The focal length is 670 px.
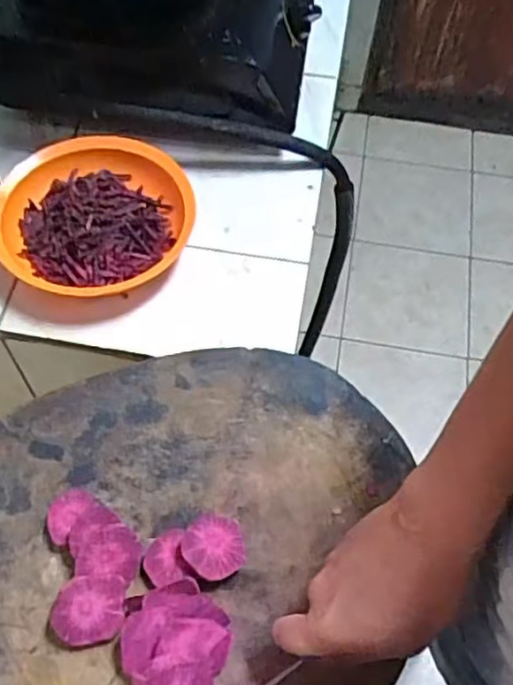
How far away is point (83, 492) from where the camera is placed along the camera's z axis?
516 millimetres

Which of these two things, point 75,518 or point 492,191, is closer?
point 75,518

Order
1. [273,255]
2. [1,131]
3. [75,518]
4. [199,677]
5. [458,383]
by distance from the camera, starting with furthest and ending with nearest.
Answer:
[458,383] > [1,131] > [273,255] > [75,518] > [199,677]

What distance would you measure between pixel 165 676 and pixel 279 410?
23.0 cm

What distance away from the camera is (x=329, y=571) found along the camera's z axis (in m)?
0.41

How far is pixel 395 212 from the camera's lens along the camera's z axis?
70.52 inches

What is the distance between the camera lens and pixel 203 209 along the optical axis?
0.74m

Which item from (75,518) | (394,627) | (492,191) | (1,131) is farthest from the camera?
(492,191)

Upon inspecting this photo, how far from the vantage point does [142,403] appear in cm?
56.3

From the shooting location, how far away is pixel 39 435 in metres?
0.55

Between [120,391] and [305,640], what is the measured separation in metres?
0.26

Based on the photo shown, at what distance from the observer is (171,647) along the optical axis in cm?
44.3

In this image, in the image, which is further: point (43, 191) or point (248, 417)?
point (43, 191)

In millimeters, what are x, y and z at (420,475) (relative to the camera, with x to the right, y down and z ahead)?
(97, 79, 395)

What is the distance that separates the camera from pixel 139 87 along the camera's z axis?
2.506ft

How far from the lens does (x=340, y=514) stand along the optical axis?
1.719ft

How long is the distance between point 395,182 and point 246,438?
4.662 ft

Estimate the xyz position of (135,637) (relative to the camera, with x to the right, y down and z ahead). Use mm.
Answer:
(-83, 204, 448)

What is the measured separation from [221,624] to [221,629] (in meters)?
0.01

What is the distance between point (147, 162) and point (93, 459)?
341 mm

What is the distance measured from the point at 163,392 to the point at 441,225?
138.2cm

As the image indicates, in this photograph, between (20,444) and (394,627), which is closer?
(394,627)

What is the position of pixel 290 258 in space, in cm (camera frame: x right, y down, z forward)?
(3.6, -8.9, 71.8)
